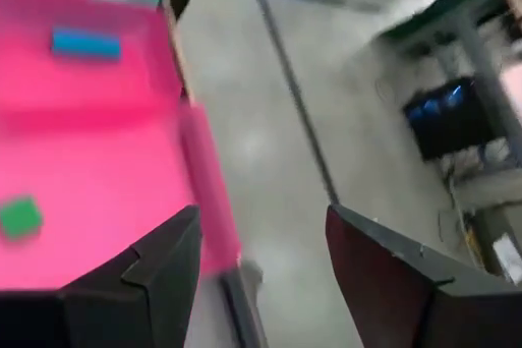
<question>The distance from the gripper fingertips to the green block seen at (19,215) is what?</question>
<answer>27.5 cm</answer>
